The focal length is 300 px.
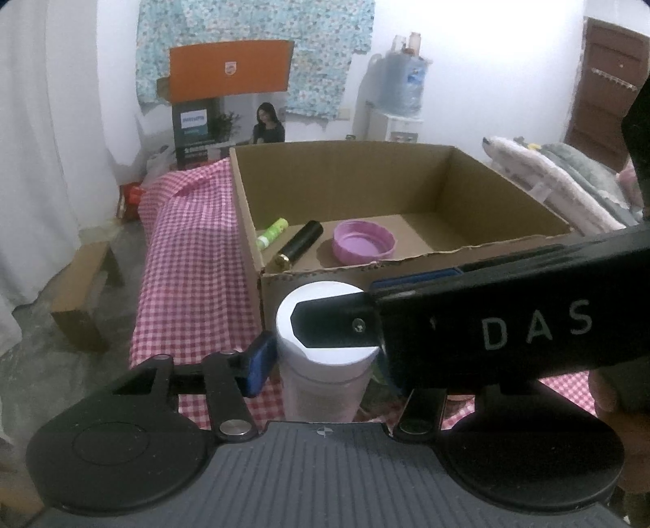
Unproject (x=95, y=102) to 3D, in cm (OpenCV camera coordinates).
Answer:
(-92.3, -66.8, 81.0)

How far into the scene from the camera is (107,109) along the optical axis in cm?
90.6

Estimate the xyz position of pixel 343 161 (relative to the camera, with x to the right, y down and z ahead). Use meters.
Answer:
(0.020, -0.125, 0.336)

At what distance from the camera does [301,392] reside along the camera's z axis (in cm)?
12.9

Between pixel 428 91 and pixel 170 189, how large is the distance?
6.242ft

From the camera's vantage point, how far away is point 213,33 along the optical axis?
121.1 cm

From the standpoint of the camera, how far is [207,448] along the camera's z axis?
5.3cm

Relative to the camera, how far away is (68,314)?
0.549 meters

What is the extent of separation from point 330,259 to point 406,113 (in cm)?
159.5

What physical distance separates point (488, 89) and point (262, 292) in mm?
2393

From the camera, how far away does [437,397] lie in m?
0.077

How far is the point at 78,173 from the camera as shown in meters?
0.927

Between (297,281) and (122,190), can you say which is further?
(122,190)

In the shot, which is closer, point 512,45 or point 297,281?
point 297,281

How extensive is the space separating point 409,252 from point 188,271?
0.811ft

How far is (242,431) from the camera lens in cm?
5.9

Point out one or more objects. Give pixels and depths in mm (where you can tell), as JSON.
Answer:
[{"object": "checked cloth", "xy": [190, 260], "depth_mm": 300}, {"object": "white jar", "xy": [323, 389], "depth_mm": 122}, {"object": "cardboard box", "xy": [507, 174]}]

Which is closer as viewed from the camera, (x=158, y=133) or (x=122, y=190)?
(x=122, y=190)
